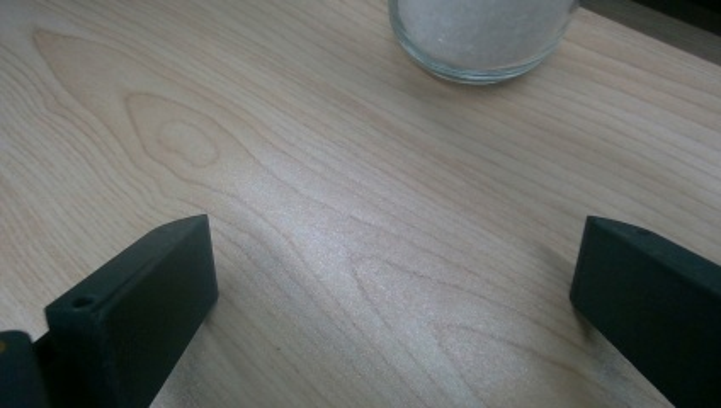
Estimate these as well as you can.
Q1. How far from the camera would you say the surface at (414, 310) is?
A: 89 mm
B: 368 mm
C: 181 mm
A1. A

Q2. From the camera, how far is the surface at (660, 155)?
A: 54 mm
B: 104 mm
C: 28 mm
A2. B

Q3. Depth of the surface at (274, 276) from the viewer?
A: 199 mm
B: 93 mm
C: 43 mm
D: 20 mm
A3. B

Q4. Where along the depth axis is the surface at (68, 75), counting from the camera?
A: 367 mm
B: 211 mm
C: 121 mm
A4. C

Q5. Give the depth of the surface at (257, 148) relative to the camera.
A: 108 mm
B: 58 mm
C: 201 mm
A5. A

